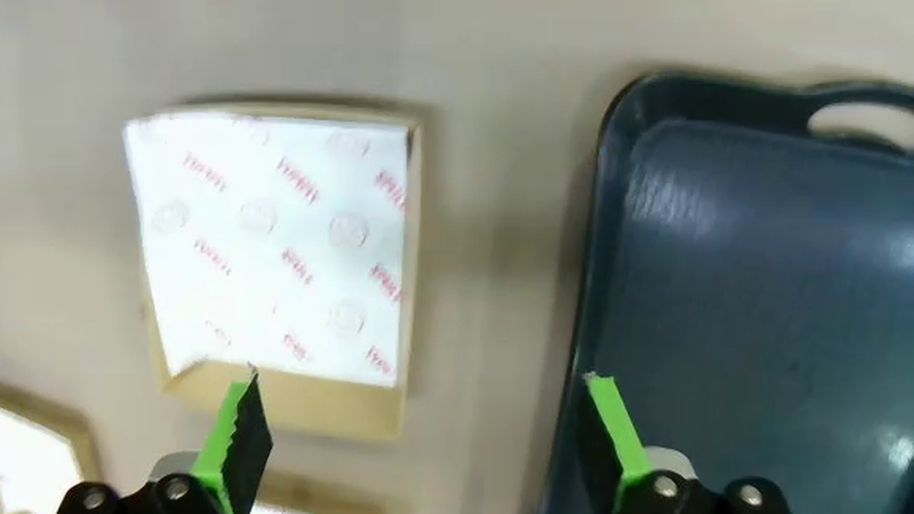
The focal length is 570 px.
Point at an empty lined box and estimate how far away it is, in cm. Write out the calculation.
Position in the image: (280, 247)
Edge pixels: (145, 265), (417, 273)
Size in the image = sqrt((417 - 145)**2 + (273 - 265)**2) = 272 px
True size ~ 13.2 cm
Depth = focal length * true size / size in the image = 570 * 13.2 / 272 = 27.7 cm
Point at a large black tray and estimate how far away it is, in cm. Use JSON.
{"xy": [756, 315], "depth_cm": 24.0}
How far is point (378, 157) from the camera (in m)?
0.256
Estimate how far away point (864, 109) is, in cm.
20.7
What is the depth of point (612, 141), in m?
0.215
